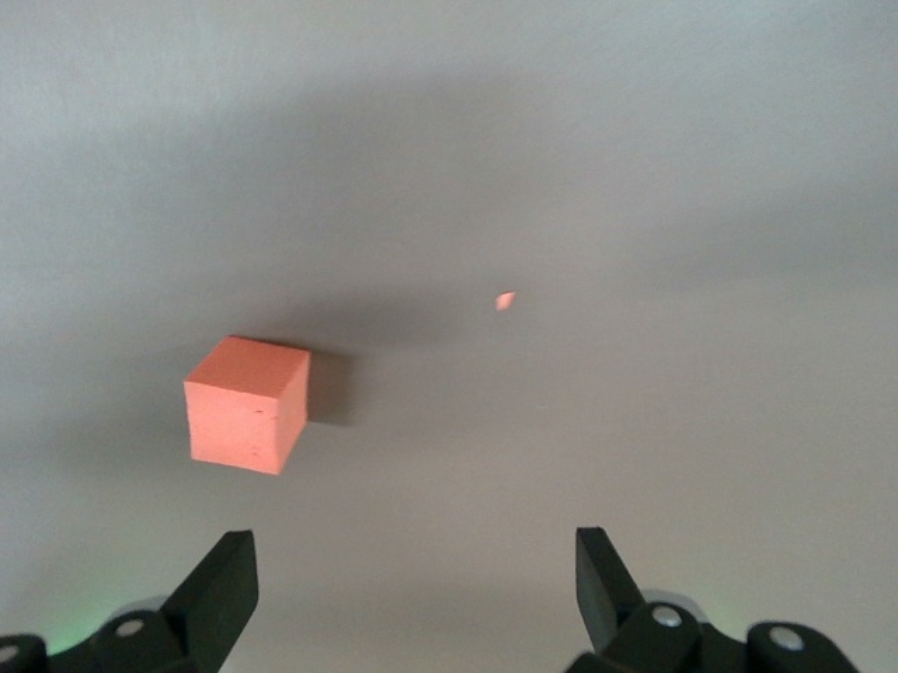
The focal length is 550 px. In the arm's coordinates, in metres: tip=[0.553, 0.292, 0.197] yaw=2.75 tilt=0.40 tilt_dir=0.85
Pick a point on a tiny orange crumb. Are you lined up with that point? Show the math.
Tiny orange crumb: pixel (505, 300)
Spot straight below the gripper: (474, 285)
Offset right in the picture ≈ 0.019 m
Offset up in the picture ≈ -0.009 m
Picture right, in the arm's axes = (cos(yaw), sin(yaw)) = (cos(2.75), sin(2.75)) = (-0.924, 0.382)
Picture up, in the arm's axes = (-sin(yaw), cos(yaw)) = (-0.382, -0.924)
Move = offset right * picture right + offset up * picture up = 0.019 * (-0.924, 0.382) + (-0.009) * (-0.382, -0.924) = (-0.014, 0.016) m
Goal = tip + move = (0.553, 0.292) + (-0.014, 0.016) = (0.539, 0.308) m
Length of the move = sqrt((-0.014)^2 + 0.016^2) = 0.021 m
Lined up (within 0.02 m)? 0.021 >= 0.02, so no
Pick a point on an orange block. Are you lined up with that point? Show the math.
Orange block: pixel (246, 405)
Spot straight below the gripper: (474, 285)
Offset right in the picture ≈ -0.133 m
Offset up in the picture ≈ -0.060 m
Picture right, in the arm's axes = (cos(yaw), sin(yaw)) = (cos(2.75), sin(2.75)) = (-0.924, 0.382)
Picture up, in the arm's axes = (-sin(yaw), cos(yaw)) = (-0.382, -0.924)
Move = offset right * picture right + offset up * picture up = -0.133 * (-0.924, 0.382) + (-0.060) * (-0.382, -0.924) = (0.146, 0.005) m
Goal = tip + move = (0.553, 0.292) + (0.146, 0.005) = (0.699, 0.297) m
Length of the move = sqrt(0.146^2 + 0.005^2) = 0.146 m
Lined up (within 0.02 m)? 0.146 >= 0.02, so no
